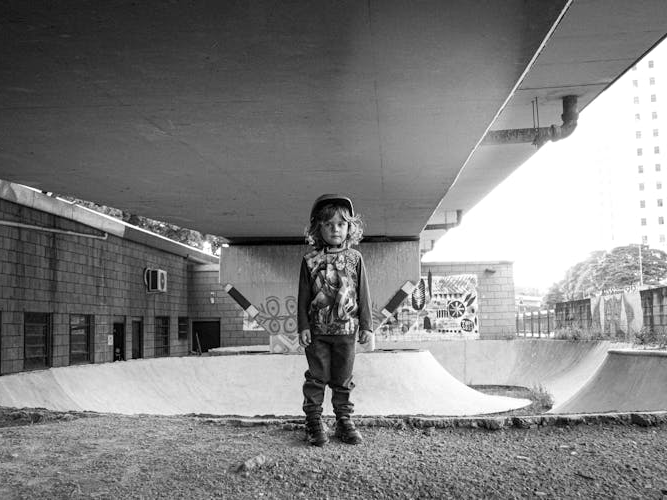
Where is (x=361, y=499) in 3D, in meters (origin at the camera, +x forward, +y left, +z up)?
(3.45, -0.15, -1.34)

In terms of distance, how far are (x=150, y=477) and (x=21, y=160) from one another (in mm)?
7053

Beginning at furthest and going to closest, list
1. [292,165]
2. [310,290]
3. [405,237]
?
[405,237] → [292,165] → [310,290]

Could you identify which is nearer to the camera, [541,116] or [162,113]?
[162,113]

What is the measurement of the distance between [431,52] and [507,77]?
1.07 metres

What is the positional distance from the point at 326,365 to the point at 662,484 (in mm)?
2252

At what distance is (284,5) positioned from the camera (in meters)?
4.81

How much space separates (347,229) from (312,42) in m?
1.71

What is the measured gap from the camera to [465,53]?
19.0 feet

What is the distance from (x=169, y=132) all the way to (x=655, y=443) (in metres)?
6.18

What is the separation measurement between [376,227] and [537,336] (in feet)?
47.8

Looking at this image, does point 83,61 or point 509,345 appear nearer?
point 83,61

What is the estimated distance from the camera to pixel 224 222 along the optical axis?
1485 centimetres

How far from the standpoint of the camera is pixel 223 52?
5.60 metres

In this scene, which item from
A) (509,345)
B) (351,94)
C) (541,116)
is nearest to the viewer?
(351,94)

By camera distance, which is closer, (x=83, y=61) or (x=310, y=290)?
(x=310, y=290)

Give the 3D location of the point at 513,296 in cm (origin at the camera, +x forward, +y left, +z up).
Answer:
(2766, -772, -200)

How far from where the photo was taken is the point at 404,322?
2768cm

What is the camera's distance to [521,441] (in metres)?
4.60

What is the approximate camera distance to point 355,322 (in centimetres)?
481

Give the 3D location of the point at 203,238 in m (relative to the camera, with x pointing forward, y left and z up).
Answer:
(36.90, 7.51, 0.66)

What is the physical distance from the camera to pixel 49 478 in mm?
3761

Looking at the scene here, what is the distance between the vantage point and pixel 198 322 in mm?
27026
